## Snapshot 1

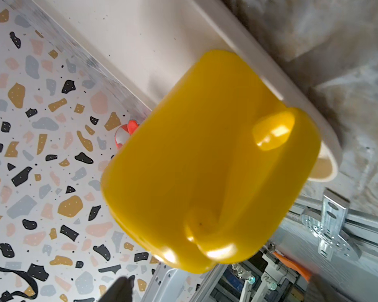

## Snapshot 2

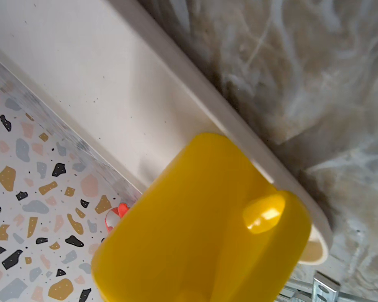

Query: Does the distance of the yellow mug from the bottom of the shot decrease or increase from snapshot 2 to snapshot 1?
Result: increase
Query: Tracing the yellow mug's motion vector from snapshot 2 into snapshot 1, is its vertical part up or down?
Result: up
